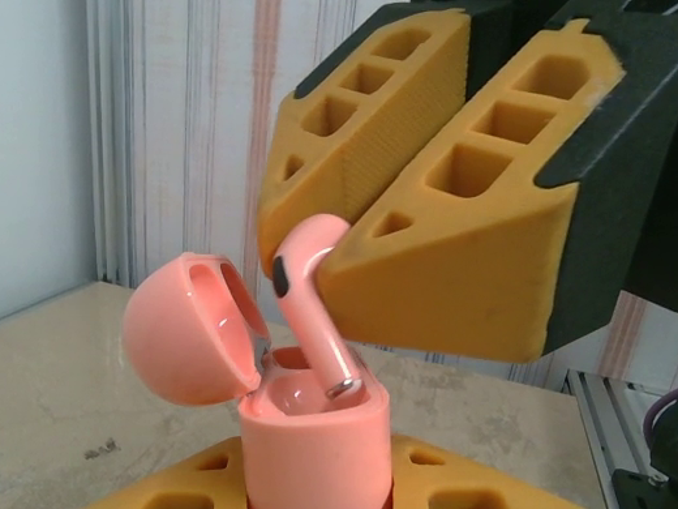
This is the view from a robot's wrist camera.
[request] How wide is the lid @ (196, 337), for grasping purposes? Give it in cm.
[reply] Around 2.3 cm, I'd say.
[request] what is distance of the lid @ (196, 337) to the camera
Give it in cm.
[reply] Its depth is about 7.1 cm.
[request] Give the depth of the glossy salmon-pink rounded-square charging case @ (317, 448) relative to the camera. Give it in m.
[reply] Roughly 0.062 m.
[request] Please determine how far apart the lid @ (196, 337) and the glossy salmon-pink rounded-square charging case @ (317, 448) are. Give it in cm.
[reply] About 2.3 cm, straight-line.
